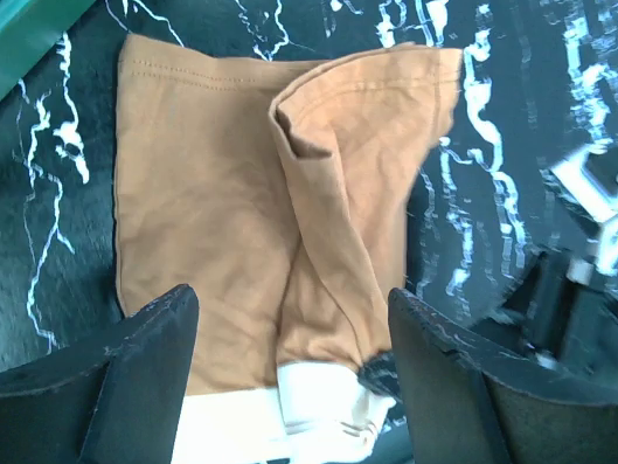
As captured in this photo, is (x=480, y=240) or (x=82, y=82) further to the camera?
(x=480, y=240)

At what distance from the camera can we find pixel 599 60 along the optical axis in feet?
1.285

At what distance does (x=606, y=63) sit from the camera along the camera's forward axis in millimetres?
396

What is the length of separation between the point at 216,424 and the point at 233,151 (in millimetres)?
140

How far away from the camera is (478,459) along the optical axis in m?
0.076

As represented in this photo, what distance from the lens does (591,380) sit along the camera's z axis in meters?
0.199

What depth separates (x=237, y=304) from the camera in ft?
0.770

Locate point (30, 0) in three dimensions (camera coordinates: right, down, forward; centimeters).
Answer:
(-9.2, -7.7, 14.9)

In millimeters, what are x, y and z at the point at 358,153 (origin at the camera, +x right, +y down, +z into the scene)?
(26, -42, 246)

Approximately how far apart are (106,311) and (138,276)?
0.021 m

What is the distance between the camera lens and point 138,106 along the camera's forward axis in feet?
0.689

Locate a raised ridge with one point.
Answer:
[328, 247]

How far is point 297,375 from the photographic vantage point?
0.772 feet

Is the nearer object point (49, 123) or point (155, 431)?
point (155, 431)

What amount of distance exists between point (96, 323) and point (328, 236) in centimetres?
11.7

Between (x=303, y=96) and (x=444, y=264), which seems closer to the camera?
(x=303, y=96)

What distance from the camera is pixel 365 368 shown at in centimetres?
25.0

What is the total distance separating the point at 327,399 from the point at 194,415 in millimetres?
68
